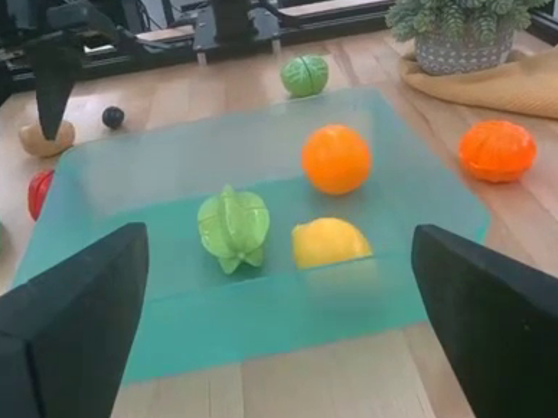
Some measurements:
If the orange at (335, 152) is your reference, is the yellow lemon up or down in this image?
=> down
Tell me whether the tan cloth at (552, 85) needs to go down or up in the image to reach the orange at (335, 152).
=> down
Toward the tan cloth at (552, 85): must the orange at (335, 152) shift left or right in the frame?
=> right
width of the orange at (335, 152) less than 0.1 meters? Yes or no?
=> yes
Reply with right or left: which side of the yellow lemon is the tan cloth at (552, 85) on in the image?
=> right
